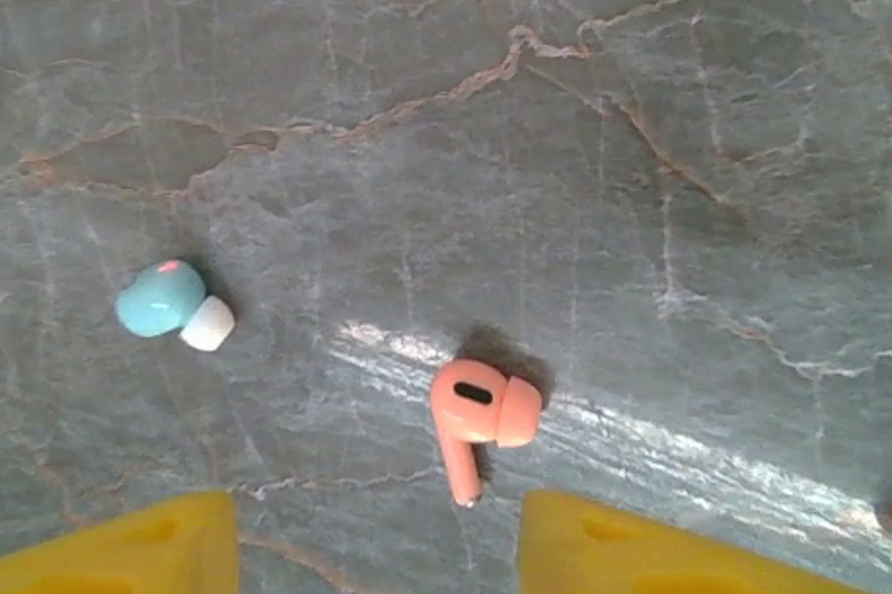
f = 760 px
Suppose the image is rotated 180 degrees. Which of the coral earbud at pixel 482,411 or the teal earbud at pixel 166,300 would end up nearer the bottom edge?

the teal earbud

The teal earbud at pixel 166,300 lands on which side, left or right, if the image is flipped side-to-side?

right

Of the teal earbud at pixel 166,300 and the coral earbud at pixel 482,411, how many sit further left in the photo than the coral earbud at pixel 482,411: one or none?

one

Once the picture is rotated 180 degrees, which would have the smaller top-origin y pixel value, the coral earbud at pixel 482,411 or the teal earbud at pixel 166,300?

the coral earbud

